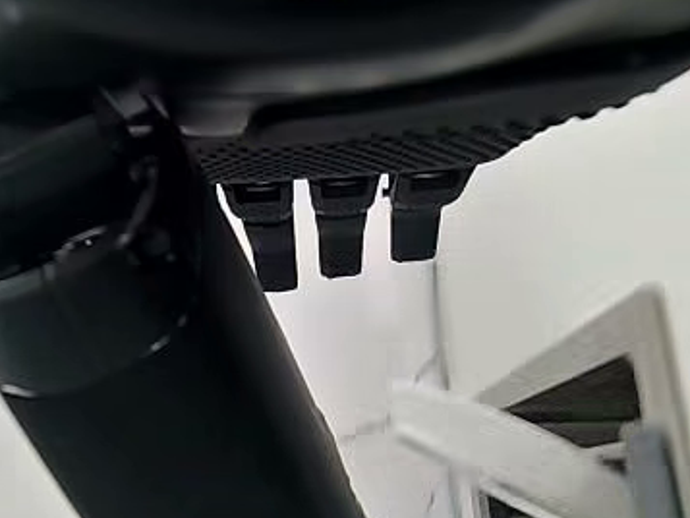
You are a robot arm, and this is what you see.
From the camera, how far is the spot at pixel (37, 51)? Use inches.
1.9
What's the distance to the spot at pixel (234, 420) from the camera position? Use inches.
2.3
Depth to the spot at pixel (534, 84), please. Use inches.
2.5
Depth to the spot at pixel (180, 497), please. Use inches.
2.3
I want to know how far the spot at pixel (99, 43) is from the camera. Use inches.
1.9
In this image, is the spot at pixel (124, 422) over 3 in away from the camera? Answer yes or no.
No
